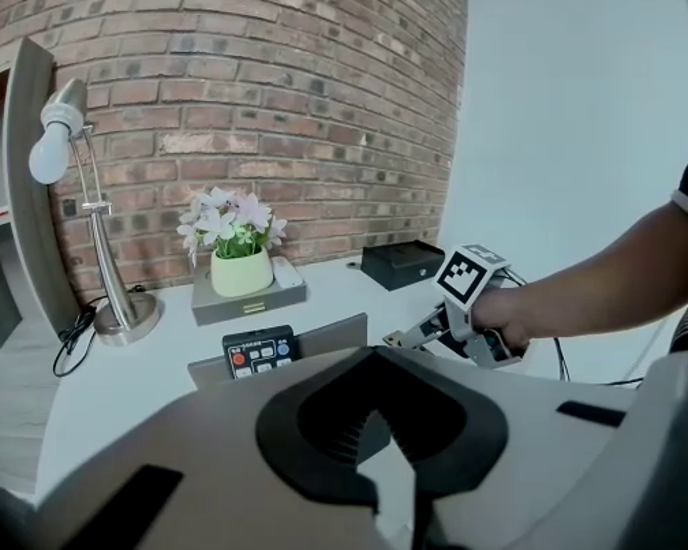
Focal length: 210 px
- I'm trying to tell which is farther from the camera, the spot at pixel 328,227 or the spot at pixel 235,329.
= spot at pixel 328,227
- distance from camera to the spot at pixel 343,83? Report lengths in centimetres.
= 44.3
- Work out which of the spot at pixel 500,352 and the spot at pixel 384,193 is closer to the camera.
= spot at pixel 500,352
- How much distance separates the camera from the spot at pixel 287,172? Report lengths in centimetres.
= 50.5
- I'm wondering how far the spot at pixel 384,193 is from the spot at pixel 328,227. Report lengths in centimetres.
= 24.7
- How far off is the spot at pixel 232,220 from whoever took this picture? Report lengths in centimetres.
= 31.6
